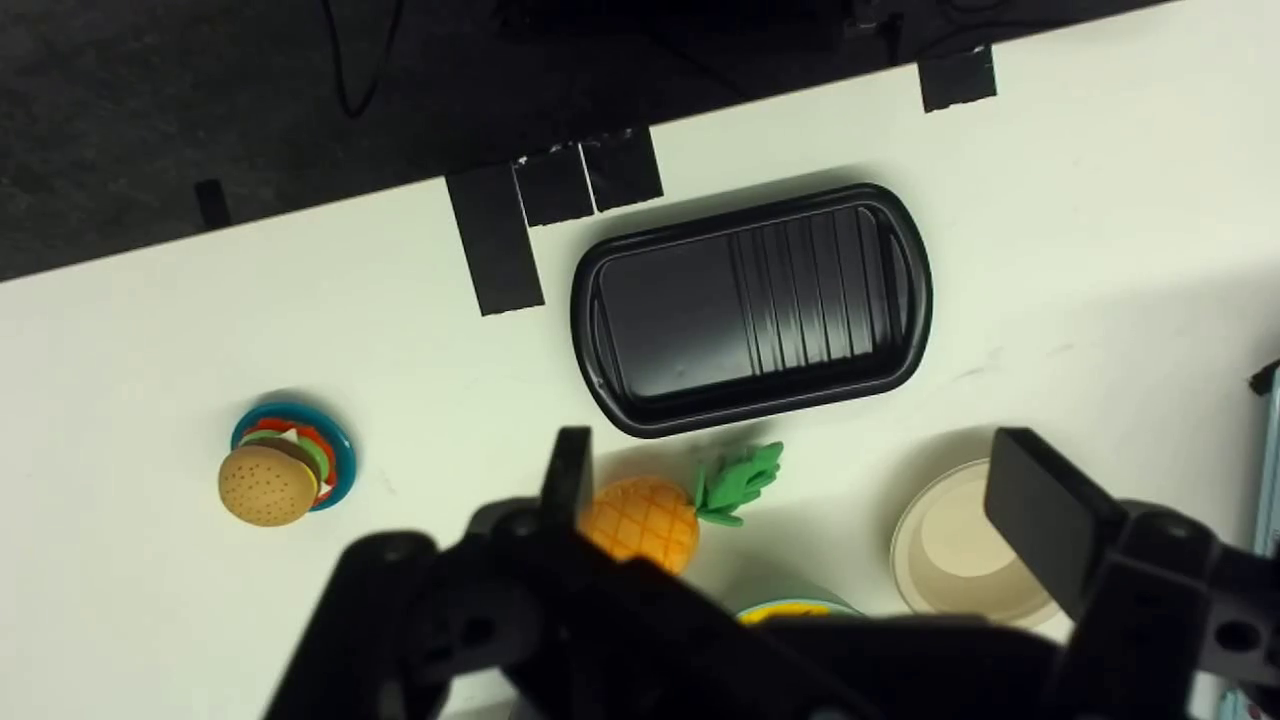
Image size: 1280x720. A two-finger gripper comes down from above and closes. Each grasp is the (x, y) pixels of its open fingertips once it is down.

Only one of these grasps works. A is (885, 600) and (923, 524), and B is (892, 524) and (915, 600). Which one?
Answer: A

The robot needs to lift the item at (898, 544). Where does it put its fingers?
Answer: [[881, 585], [936, 560]]

